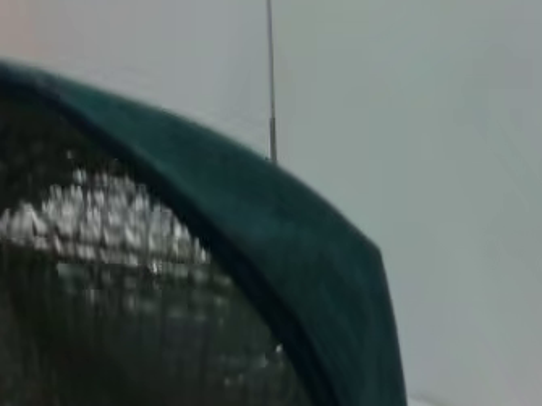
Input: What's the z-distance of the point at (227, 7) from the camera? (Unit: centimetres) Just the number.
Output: 61.9
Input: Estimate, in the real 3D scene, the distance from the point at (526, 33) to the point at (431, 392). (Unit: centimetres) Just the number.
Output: 21.8
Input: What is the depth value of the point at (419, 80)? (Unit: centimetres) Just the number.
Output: 48.6
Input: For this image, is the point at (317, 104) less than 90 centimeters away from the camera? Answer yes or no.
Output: yes
